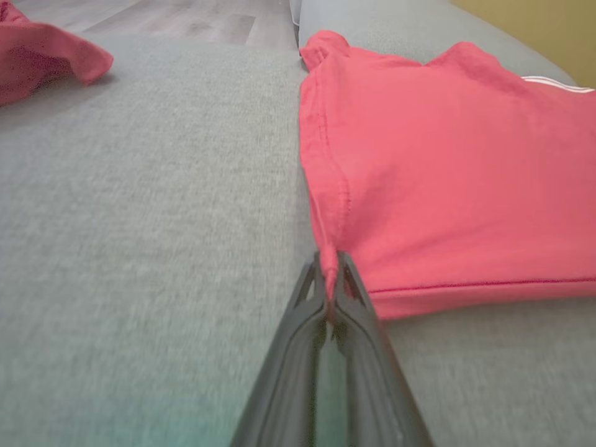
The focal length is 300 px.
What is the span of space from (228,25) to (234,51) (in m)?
1.82

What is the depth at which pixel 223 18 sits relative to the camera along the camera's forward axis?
1882 mm

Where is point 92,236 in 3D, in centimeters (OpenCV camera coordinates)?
(-7.9, 0.5, 12.4)

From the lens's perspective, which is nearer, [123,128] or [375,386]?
[375,386]

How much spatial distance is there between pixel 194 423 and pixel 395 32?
2.141ft

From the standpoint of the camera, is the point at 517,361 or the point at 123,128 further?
the point at 123,128

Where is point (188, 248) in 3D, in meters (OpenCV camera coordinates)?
(-0.042, 0.010, 0.123)

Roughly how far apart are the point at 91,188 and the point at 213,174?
5.2cm

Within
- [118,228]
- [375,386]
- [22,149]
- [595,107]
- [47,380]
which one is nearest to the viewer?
[375,386]

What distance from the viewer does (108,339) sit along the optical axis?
9.9cm

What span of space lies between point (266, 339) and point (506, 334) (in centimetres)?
9.2

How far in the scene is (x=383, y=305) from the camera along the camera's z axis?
0.351ft

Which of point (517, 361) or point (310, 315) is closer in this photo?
point (310, 315)

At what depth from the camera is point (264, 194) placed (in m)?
0.14

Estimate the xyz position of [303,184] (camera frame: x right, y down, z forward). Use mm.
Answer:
(3, -19, 153)

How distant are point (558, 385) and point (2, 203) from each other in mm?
229

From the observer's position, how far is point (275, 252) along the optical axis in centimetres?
12.4

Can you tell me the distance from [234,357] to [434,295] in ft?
0.24

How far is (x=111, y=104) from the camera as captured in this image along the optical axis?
7.61 inches

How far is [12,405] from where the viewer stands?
0.09 metres

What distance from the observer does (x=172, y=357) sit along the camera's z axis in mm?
97

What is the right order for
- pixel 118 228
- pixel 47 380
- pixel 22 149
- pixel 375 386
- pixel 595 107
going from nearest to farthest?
pixel 375 386 → pixel 47 380 → pixel 118 228 → pixel 22 149 → pixel 595 107

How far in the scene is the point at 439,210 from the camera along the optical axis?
146 millimetres
